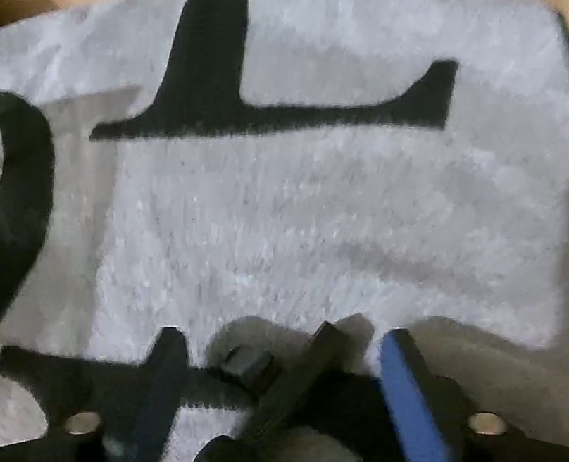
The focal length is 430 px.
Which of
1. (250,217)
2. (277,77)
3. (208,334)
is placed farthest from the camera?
(277,77)

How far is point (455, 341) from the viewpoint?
0.414 feet

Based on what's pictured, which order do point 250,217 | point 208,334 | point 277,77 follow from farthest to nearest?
point 277,77
point 250,217
point 208,334

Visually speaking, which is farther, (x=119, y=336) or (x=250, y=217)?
(x=250, y=217)

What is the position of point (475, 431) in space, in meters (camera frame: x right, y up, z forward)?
(0.036, -0.038, 0.071)

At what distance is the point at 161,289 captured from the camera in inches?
5.75

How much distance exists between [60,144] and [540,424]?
229 millimetres

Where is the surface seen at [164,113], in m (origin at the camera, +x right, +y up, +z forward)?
(-0.056, 0.055, 0.193)

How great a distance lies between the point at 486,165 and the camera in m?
0.16

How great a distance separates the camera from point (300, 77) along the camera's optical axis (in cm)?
19.8

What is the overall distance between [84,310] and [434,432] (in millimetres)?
124

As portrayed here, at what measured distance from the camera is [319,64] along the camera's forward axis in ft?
0.66

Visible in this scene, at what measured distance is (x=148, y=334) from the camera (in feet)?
0.45

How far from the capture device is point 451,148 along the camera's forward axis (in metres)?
0.17

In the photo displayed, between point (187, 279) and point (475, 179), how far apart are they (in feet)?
0.38

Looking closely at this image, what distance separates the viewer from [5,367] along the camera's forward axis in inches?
5.21

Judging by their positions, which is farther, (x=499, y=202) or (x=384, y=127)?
(x=384, y=127)

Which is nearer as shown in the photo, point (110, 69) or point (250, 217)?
point (250, 217)

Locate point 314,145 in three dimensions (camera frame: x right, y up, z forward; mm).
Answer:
(12, 35, 174)

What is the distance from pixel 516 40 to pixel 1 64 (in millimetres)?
317

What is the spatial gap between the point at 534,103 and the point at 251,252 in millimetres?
146

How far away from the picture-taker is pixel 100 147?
0.608 feet

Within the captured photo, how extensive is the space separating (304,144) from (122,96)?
0.328ft
